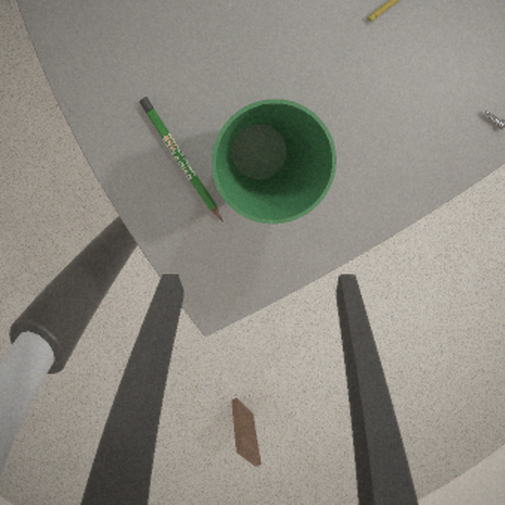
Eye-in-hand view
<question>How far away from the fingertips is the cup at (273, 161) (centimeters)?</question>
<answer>19.4</answer>
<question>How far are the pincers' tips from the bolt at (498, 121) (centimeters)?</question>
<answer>38.9</answer>
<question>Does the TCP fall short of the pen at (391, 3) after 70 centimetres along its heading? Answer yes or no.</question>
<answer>no</answer>
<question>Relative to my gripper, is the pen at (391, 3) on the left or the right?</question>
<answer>right</answer>
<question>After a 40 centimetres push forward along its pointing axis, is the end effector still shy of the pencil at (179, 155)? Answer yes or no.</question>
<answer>no</answer>
